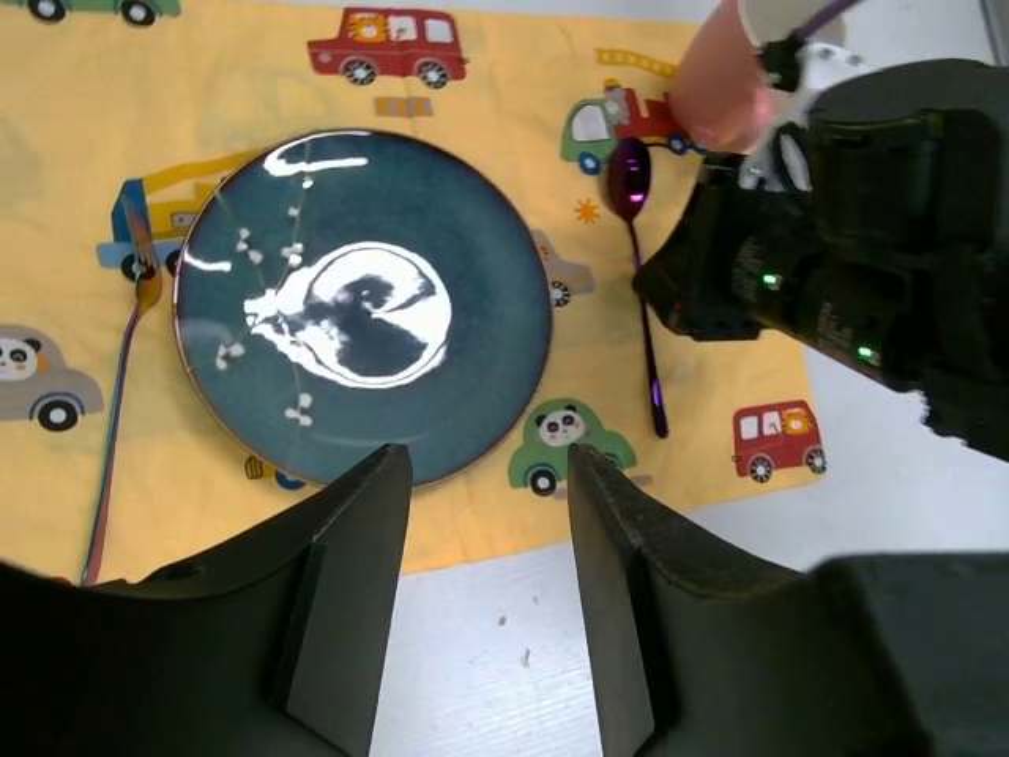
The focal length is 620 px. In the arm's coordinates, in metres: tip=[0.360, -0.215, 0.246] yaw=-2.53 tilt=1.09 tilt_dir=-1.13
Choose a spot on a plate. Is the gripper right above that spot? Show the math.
Plate: pixel (363, 308)
Going straight down, the gripper lands at: (386, 479)
Gap right in the picture ≈ -0.016 m
Gap up in the picture ≈ 0.102 m
Picture right, in the arm's axes = (cos(yaw), sin(yaw)) = (cos(-2.53), sin(-2.53)) = (-0.819, -0.574)
Picture up, in the arm's axes = (-sin(yaw), cos(yaw)) = (0.574, -0.819)
Move = gap right * picture right + gap up * picture up = -0.016 * (-0.819, -0.574) + 0.102 * (0.574, -0.819) = (0.072, -0.074) m
New position = tip + move = (0.360, -0.215) + (0.072, -0.074) = (0.432, -0.289) m
Distance to move = sqrt(0.072^2 + (-0.074)^2) = 0.103 m
Lined up (within 0.02 m)? 0.103 >= 0.02, so no
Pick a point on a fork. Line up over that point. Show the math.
Fork: pixel (119, 410)
Going straight down, the gripper lands at: (386, 479)
Gap right in the picture ≈ -0.144 m
Gap up in the picture ≈ 0.036 m
Picture right, in the arm's axes = (cos(yaw), sin(yaw)) = (cos(-2.53), sin(-2.53)) = (-0.819, -0.574)
Picture up, in the arm's axes = (-sin(yaw), cos(yaw)) = (0.574, -0.819)
Move = gap right * picture right + gap up * picture up = -0.144 * (-0.819, -0.574) + 0.036 * (0.574, -0.819) = (0.139, 0.053) m
New position = tip + move = (0.360, -0.215) + (0.139, 0.053) = (0.499, -0.162) m
Distance to move = sqrt(0.139^2 + 0.053^2) = 0.149 m
Lined up to begin with (within 0.02 m)? 0.149 >= 0.02, so no
